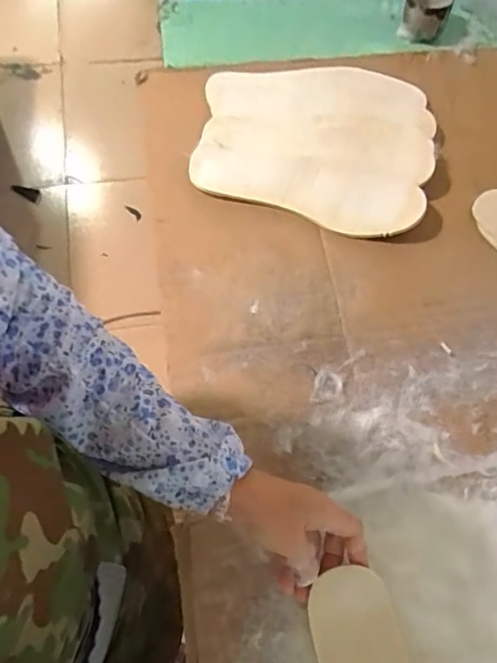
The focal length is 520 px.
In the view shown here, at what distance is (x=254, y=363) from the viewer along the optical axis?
542 mm

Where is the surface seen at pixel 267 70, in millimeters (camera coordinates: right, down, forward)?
(31, -322, 737)

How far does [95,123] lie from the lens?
200.2 centimetres

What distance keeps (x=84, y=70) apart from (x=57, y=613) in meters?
2.09

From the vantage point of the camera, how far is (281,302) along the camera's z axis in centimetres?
57.4

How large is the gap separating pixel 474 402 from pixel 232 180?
14.76 inches

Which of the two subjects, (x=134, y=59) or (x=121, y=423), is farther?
(x=134, y=59)

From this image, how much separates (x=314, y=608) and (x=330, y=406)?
19.7 centimetres

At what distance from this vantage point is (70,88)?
206.9 cm

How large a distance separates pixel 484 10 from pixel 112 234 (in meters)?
1.13

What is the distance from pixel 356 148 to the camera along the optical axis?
653mm

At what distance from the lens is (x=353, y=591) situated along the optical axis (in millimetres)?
372

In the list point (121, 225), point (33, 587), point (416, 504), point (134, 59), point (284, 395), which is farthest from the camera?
point (134, 59)

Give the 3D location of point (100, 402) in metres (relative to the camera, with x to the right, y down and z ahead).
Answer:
(-0.095, 0.050, 0.347)

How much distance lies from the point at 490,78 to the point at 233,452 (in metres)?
0.66

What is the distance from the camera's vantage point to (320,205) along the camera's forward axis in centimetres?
62.6

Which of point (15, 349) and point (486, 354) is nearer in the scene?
point (15, 349)

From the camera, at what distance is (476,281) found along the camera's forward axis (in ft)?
1.87

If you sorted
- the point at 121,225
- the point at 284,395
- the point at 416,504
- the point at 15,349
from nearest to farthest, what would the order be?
the point at 15,349 < the point at 416,504 < the point at 284,395 < the point at 121,225

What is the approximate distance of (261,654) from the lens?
367 millimetres

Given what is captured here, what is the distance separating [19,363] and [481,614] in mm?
387

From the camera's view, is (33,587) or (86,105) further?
(86,105)

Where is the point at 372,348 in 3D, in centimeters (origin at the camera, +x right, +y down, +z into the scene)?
(13.2, 2.1, 54.2)
